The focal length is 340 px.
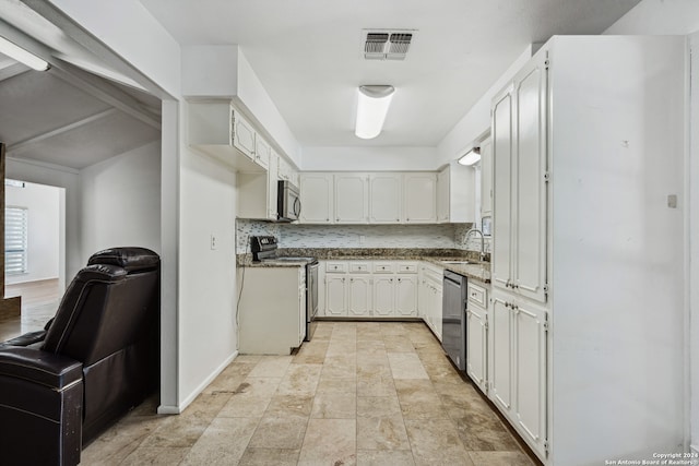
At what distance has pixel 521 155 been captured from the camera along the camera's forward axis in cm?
198

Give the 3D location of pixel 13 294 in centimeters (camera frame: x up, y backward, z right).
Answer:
(-121, -670, -667)

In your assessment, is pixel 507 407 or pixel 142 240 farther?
pixel 142 240

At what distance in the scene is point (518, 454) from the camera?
6.24 ft

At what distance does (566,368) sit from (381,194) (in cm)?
376

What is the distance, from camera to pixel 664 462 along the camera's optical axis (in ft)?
5.33

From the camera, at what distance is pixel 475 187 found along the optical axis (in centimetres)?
445

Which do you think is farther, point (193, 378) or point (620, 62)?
point (193, 378)

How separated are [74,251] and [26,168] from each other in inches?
50.9

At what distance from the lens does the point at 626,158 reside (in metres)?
1.66

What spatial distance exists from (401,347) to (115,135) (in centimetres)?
438

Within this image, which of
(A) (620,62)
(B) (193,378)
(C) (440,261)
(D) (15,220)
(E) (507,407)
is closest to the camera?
(A) (620,62)

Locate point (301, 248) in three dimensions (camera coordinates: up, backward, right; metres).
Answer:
(-0.25, -5.45, -0.77)

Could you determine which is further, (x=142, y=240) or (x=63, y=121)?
(x=142, y=240)

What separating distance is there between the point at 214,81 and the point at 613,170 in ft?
8.21

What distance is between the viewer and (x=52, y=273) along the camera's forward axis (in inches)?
340

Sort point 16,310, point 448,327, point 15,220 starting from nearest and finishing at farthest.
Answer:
point 448,327
point 16,310
point 15,220

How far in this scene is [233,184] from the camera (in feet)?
11.3

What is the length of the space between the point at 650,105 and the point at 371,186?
3.70 m

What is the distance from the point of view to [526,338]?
74.9 inches

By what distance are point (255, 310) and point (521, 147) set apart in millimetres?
2866

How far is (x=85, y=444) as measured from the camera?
6.43ft

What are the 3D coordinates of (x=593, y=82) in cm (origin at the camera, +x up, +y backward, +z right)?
(75, -167, 121)
